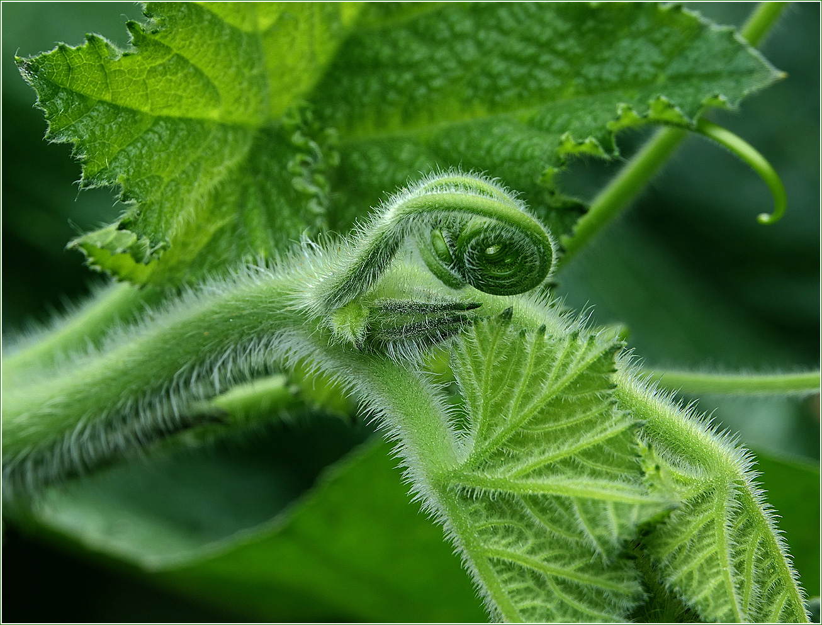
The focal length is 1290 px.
- What width must the gripper clear to close on the green stem near 622,189, in cm? Number only.
= 0.5
- Width of the fuzzy young leaf near 547,476 greater than 6 centimeters?
= No
- What's the distance from my viewpoint to the green stem near 622,189, in cm? Number only.
= 22.7
- wondering how long the spiral coil of tendril near 448,241 is
(Unit: cm) Number only.
= 2.8
- The fuzzy young leaf near 547,476 is how far from the spiral coil of tendril near 448,241, in cm? Number only.
= 3.2
- How wide is the spiral coil of tendril near 448,241, for grasping purposes, in cm? Number only.
= 1.4
